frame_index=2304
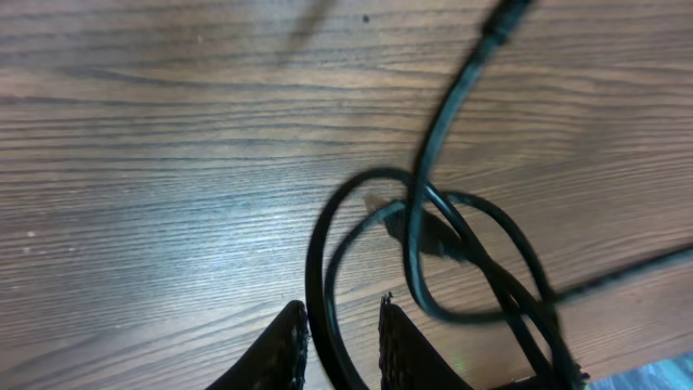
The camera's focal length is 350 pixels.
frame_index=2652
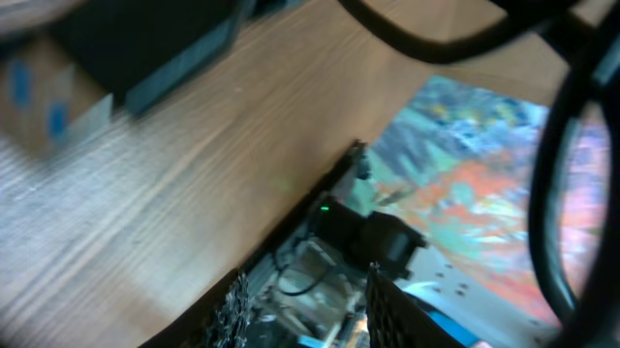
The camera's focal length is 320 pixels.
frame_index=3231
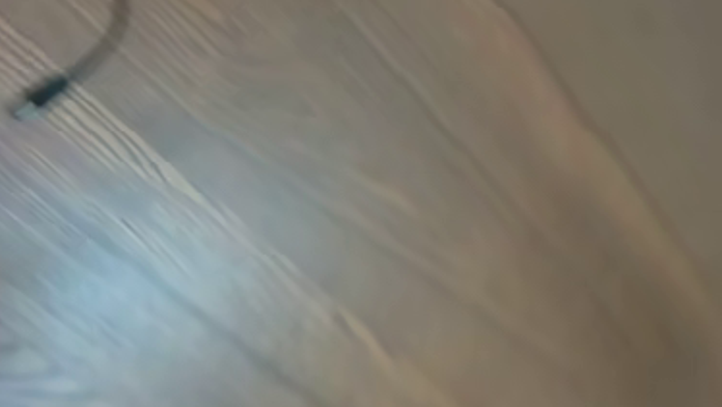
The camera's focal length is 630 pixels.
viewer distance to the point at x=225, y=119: 49.2 centimetres.
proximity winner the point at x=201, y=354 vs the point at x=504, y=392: The point at x=201, y=354.
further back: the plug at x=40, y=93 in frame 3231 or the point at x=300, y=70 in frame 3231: The point at x=300, y=70 in frame 3231.
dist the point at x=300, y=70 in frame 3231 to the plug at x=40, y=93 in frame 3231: 20.6 centimetres.
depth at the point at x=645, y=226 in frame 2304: 35.2 centimetres.
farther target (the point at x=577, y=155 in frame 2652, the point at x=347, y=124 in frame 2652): The point at x=577, y=155 in frame 2652.
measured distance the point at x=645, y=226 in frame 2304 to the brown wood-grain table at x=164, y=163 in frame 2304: 43.6 centimetres.
